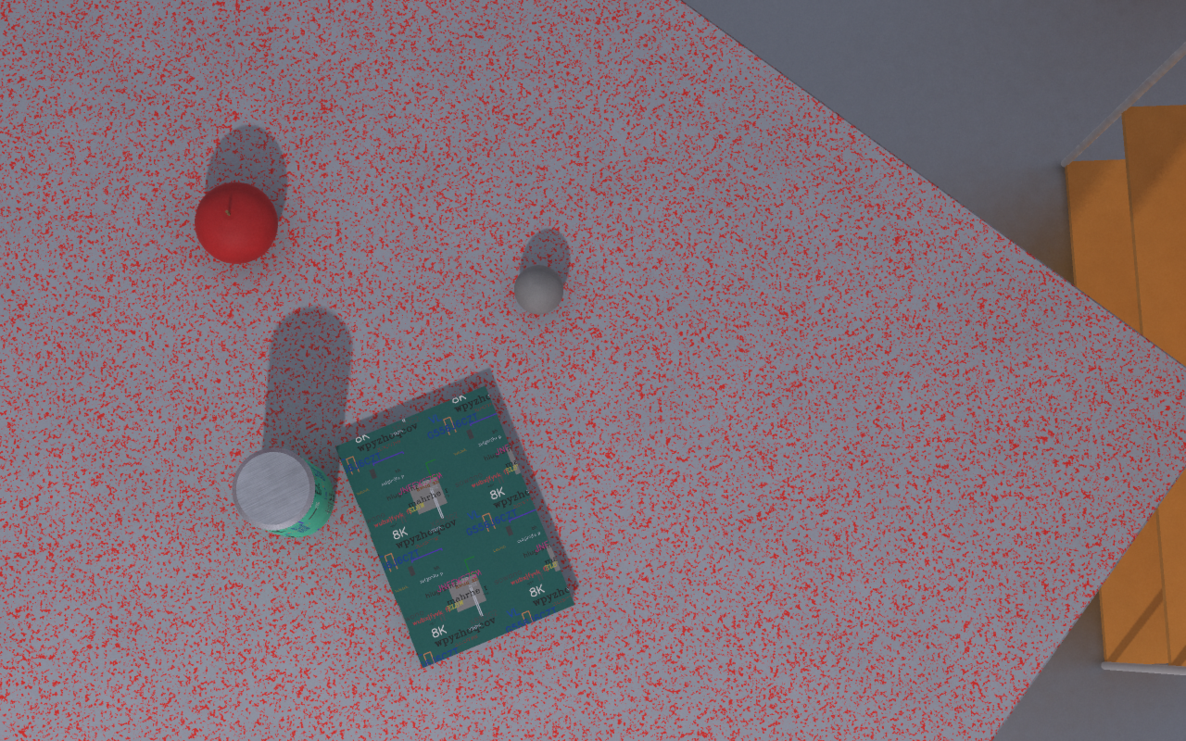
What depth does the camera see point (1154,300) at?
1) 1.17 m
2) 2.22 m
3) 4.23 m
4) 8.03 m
2) 2.22 m
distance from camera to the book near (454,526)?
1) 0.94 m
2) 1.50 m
2) 1.50 m
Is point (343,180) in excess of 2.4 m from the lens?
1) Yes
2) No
2) No
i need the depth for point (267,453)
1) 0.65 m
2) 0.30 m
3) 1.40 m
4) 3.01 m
3) 1.40 m
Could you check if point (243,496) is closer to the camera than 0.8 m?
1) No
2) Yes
1) No
